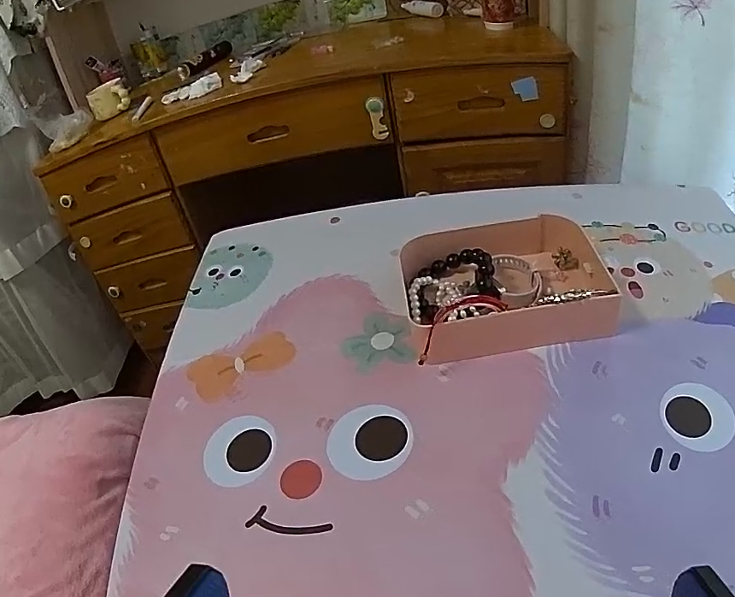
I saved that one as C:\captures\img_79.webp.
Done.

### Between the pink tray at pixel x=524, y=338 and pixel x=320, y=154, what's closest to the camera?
the pink tray at pixel x=524, y=338

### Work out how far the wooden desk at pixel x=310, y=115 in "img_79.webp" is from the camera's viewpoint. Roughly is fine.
993 millimetres

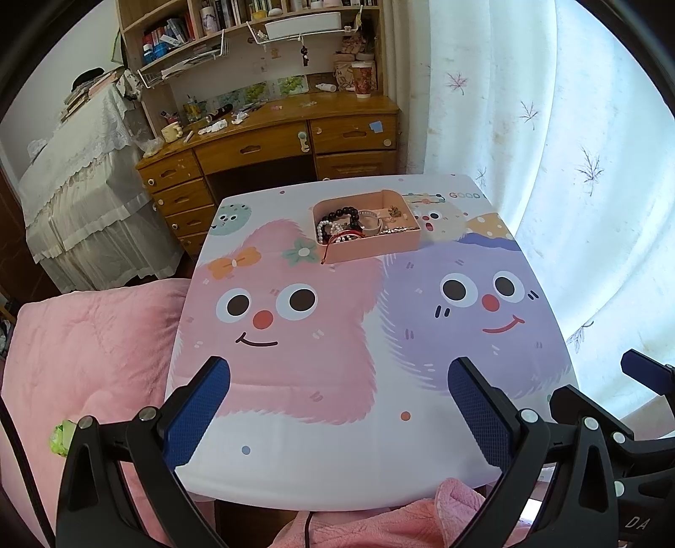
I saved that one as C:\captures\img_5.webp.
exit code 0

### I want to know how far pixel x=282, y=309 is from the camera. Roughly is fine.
404 millimetres

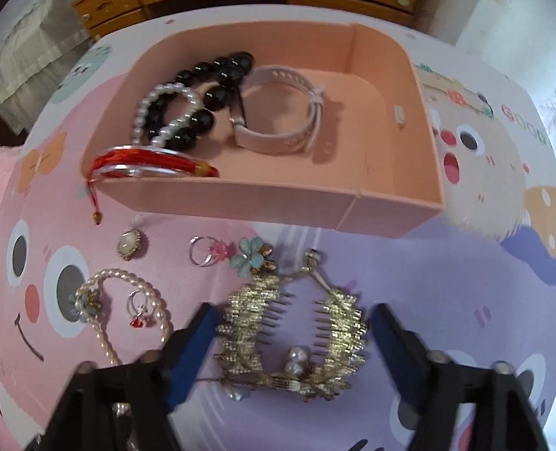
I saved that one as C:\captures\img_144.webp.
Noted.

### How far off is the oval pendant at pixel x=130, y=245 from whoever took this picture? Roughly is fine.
131 millimetres

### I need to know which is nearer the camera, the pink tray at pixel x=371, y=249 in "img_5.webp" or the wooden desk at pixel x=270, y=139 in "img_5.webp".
the pink tray

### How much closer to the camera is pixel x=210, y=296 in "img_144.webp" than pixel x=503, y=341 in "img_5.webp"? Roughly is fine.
205 millimetres

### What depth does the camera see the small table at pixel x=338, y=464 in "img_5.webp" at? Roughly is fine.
264 millimetres

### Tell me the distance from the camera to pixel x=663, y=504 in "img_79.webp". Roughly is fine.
303 millimetres

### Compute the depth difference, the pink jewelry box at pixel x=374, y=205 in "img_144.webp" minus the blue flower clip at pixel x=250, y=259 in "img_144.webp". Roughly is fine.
-35 millimetres

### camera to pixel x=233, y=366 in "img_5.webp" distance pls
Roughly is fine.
353 millimetres

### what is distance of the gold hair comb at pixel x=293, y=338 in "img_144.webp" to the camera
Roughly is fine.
114 millimetres

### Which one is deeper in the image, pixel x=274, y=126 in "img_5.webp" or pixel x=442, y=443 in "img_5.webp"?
pixel x=274, y=126 in "img_5.webp"

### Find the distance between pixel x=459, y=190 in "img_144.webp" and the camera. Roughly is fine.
131 millimetres

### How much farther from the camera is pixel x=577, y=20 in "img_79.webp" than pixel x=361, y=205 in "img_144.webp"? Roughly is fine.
754 millimetres

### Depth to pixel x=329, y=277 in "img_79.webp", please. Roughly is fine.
562 millimetres

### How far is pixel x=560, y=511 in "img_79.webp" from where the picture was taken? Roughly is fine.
320 millimetres

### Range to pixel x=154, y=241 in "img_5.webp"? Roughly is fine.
1143 millimetres

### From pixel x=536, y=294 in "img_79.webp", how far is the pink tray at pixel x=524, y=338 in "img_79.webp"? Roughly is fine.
53 millimetres

